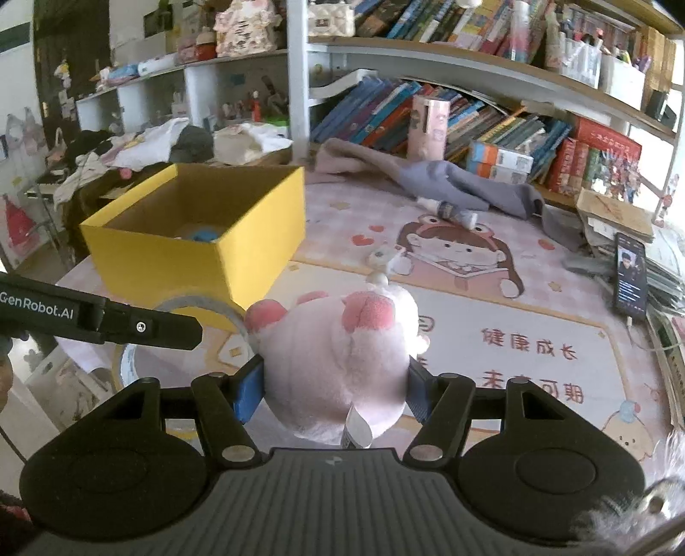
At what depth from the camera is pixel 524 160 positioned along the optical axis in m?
0.591

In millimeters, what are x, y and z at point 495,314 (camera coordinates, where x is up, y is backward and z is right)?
(-37, -374, 210)

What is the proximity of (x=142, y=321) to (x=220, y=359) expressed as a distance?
201 millimetres

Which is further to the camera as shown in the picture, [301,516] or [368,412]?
[368,412]

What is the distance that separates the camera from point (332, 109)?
783mm

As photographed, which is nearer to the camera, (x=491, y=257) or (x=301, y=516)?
(x=301, y=516)

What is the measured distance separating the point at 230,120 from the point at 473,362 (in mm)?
984

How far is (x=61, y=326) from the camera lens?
86mm

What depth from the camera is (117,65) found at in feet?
3.341

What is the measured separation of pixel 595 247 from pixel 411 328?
0.592 meters

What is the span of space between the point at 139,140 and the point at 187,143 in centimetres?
17.6

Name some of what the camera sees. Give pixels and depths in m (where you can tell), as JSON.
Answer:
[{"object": "grey cloth", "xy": [471, 188], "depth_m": 0.596}, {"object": "box", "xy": [192, 256], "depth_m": 0.285}, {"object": "tape roll", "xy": [193, 302]}, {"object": "pink plush paw", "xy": [370, 312], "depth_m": 0.110}, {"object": "phone", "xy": [629, 273]}, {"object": "pink tube", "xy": [428, 124], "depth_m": 0.598}]

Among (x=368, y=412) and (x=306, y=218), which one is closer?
(x=368, y=412)

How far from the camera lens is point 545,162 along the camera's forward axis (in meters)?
0.612

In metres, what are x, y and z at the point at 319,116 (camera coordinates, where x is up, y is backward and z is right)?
(0.452, -0.773, -0.035)

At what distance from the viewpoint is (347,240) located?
1.640 ft

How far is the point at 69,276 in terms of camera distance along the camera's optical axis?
42.5cm

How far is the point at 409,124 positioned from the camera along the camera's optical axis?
2.280 ft
